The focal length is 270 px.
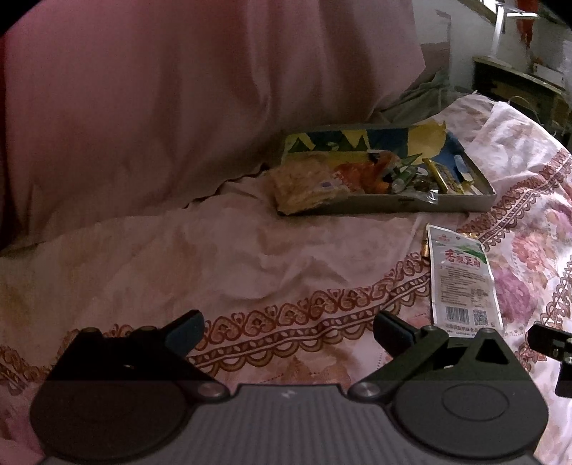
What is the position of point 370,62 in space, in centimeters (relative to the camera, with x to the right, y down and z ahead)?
(15.6, -36.1, 40.5)

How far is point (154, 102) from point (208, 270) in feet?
1.12

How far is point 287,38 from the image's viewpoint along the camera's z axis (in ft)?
1.16

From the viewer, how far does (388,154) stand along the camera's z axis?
381 mm

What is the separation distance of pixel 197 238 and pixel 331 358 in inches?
7.47

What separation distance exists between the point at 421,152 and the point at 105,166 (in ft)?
2.00

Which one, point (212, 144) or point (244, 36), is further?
point (212, 144)

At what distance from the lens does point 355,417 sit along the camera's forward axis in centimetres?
4.9

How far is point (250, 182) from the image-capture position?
423 millimetres

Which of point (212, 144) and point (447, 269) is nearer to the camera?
point (447, 269)

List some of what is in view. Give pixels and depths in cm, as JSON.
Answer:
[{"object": "shallow metal tray", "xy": [411, 206], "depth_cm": 34.7}, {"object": "yellow noodle-like packet", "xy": [304, 186], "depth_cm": 33.2}]

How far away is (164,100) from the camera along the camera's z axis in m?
0.38

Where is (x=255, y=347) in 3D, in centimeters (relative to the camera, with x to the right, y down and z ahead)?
(-3.0, 8.8, 22.5)

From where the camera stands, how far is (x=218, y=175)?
445mm

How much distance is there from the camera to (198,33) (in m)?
0.32

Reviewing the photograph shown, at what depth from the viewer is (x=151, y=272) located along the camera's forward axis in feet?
0.85

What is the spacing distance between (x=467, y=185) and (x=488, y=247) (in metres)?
0.13

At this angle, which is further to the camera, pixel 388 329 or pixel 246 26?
pixel 246 26
